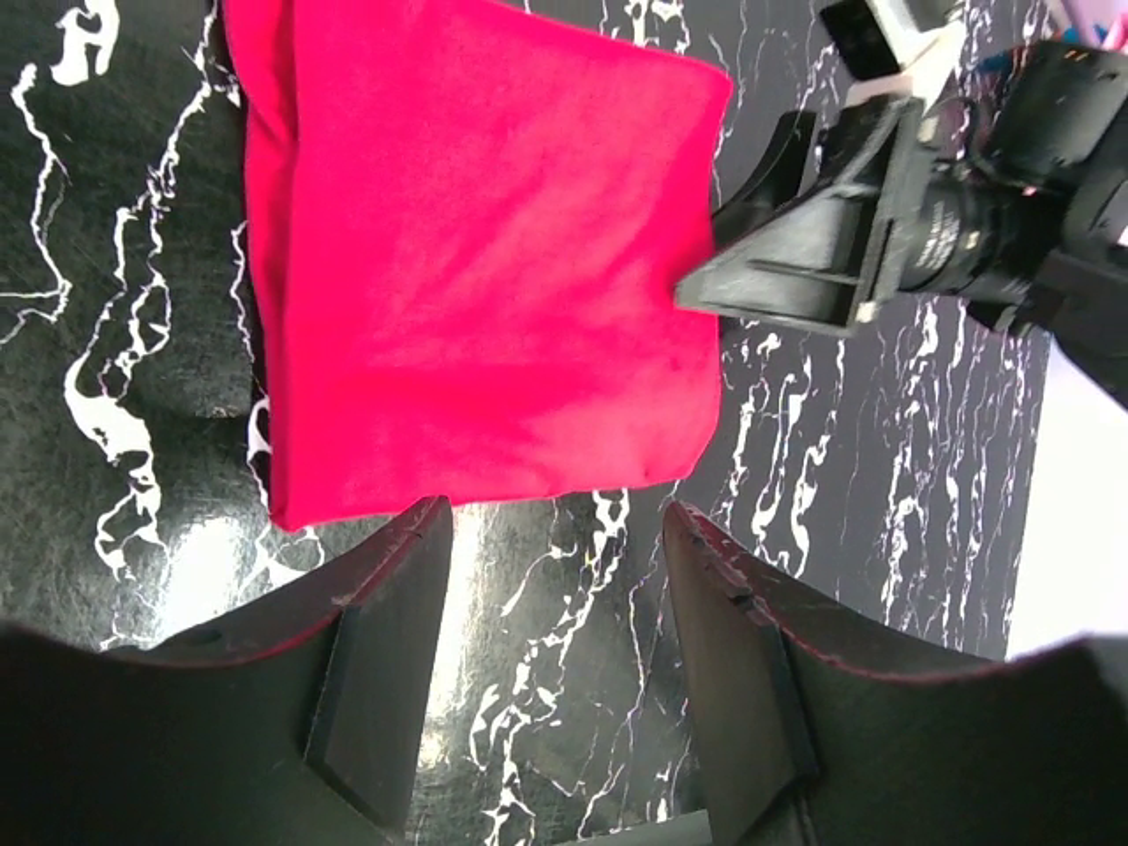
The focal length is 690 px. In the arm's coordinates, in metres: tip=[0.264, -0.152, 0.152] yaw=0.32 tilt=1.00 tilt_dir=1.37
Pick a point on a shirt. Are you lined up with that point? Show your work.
Shirt: pixel (478, 265)
Spot straight below the gripper: (349, 466)
Offset right in the image ≈ 0.050 m
Offset up in the image ≈ 0.077 m
Image right, in the arm's axes = (cos(yaw), sin(yaw)) = (cos(0.32), sin(0.32)) = (0.949, 0.315)
Image up, in the arm's axes = (-sin(yaw), cos(yaw)) = (-0.315, 0.949)
Move = offset right × image right + offset up × image up = 0.050 × (0.949, 0.315) + 0.077 × (-0.315, 0.949) = (0.023, 0.089) m
New position = tip + move = (0.264, -0.152) + (0.023, 0.089) = (0.287, -0.063) m
Distance to move = √(0.023² + 0.089²) = 0.092 m
Lined up (within 0.02 m)? 0.092 ≥ 0.02, so no
